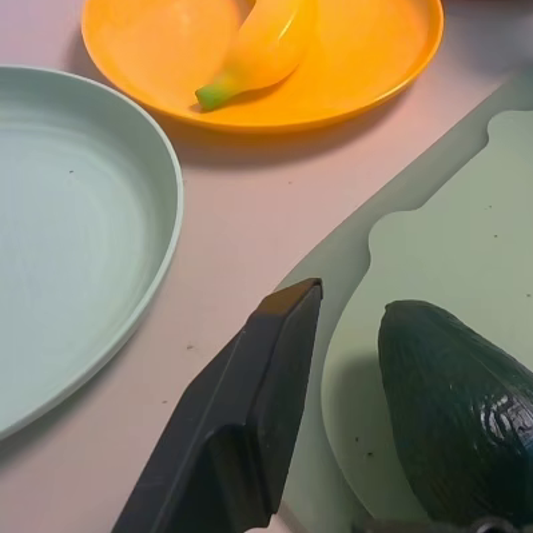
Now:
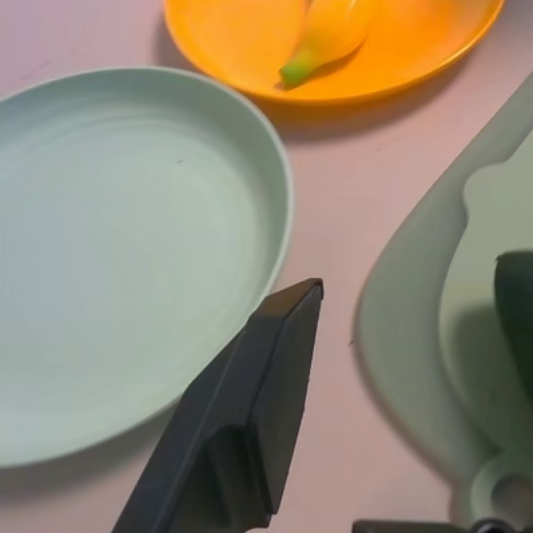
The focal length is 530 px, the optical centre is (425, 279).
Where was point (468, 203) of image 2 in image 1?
[373, 247]
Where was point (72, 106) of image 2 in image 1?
out of view
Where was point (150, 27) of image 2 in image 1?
[66, 30]
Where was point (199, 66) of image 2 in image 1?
[109, 77]
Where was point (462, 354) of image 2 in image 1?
[344, 407]
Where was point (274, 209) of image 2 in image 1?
[162, 232]
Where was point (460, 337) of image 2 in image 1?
[344, 387]
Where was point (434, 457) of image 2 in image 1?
[298, 520]
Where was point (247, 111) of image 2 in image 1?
[150, 128]
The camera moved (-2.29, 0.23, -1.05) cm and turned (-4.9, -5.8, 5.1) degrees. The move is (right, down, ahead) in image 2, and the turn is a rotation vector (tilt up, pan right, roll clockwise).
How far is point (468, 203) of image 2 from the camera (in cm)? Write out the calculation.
Same point in image 1: (373, 247)
Lens distortion: small
Without the rotation = (373, 247) rotated by (4.9, 5.8, -5.1) degrees = (422, 204)
Shift in x = 422 - 468 = -46 px
Pixels from centre = 422 - 425 = -3 px
Depth = (focal length * move right - pixels from centre * move ahead) / shift = (530 * (-2.29) - (-3) * (-1.05)) / (-46) = (-1213.7 - 3.15) / (-46) = -1216.85 / (-46) = 26.5 cm
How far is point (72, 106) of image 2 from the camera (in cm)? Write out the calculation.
Same point in image 1: out of view, so can't triangulate
Depth ~ 29.0 cm
